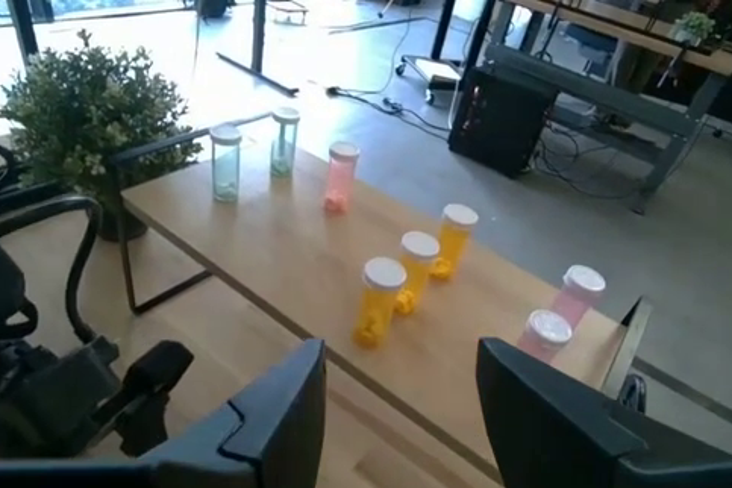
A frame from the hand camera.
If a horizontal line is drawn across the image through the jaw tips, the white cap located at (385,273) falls above it.
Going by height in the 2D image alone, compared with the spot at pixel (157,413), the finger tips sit higher.
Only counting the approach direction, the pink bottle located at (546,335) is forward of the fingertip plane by 16.5 cm.
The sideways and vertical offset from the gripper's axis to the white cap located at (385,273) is 0.3 cm right and 5.1 cm down.
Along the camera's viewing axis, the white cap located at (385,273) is 30.4 cm out.
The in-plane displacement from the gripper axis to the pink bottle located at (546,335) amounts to 9.8 cm right and 8.1 cm down.
